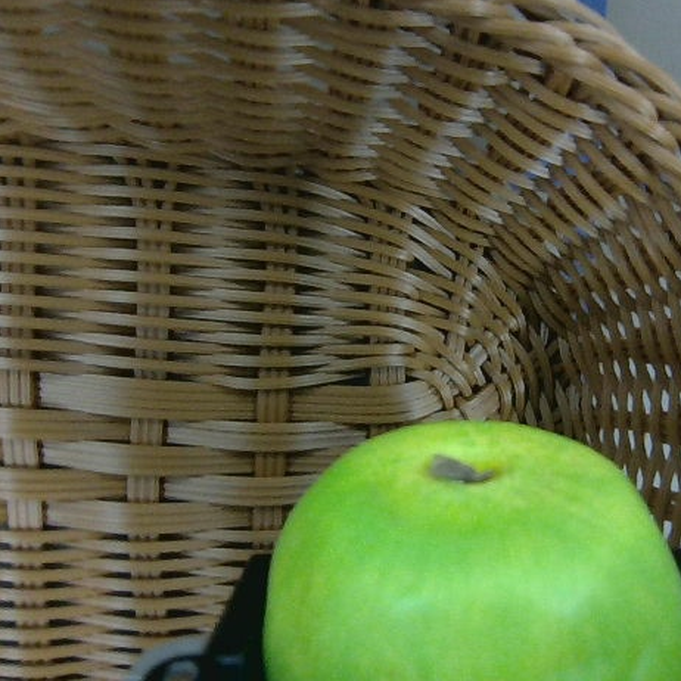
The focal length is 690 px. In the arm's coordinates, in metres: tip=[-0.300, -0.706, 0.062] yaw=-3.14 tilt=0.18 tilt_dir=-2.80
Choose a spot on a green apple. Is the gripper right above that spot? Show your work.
Green apple: at (460, 549)
Spot straight below the gripper: (466, 574)
Offset right in the image ~ -0.009 m
Offset up in the image ~ 0.019 m
Image right, in the arm's axes = (cos(yaw), sin(yaw)) = (cos(-3.14), sin(-3.14)) = (-1.000, -0.002)
Image up, in the arm's axes = (-sin(yaw), cos(yaw)) = (0.002, -1.000)
Move = offset right * image right + offset up * image up = -0.009 * (-1.000, -0.002) + 0.019 * (0.002, -1.000) = (0.009, -0.019) m
New position = tip + move = (-0.300, -0.706) + (0.009, -0.019) = (-0.291, -0.725) m
Distance to move = sqrt(0.009**2 + (-0.019)**2) = 0.021 m
Lined up (within 0.02 m)? 0.021 >= 0.02, so no
